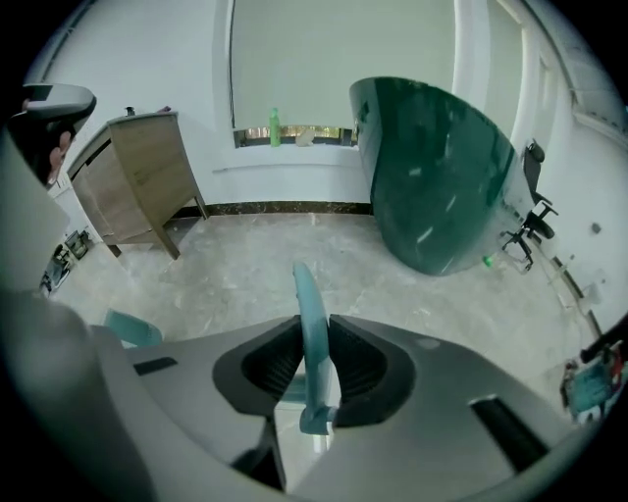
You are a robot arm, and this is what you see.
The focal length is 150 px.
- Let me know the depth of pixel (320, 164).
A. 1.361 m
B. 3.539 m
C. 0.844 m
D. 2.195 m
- C
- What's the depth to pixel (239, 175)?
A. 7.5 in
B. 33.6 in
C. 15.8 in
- B
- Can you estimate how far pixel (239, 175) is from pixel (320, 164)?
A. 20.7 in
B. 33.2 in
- A
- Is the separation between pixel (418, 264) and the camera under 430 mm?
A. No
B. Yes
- A
